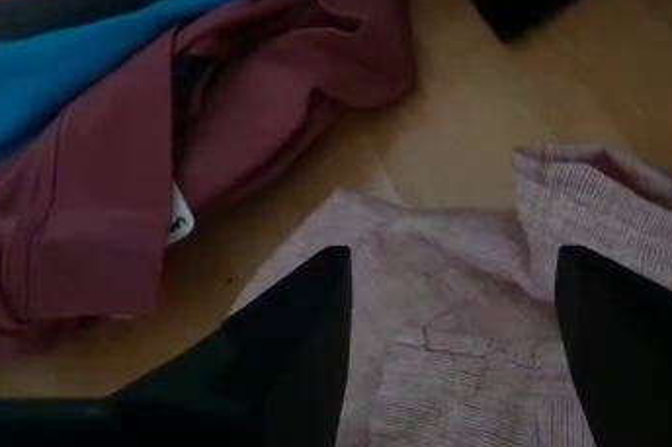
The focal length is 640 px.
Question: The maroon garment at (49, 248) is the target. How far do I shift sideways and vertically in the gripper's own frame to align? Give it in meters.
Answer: Left 0.130 m / down 0.051 m.

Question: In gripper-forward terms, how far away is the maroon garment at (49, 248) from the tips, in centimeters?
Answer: 10.0 cm.

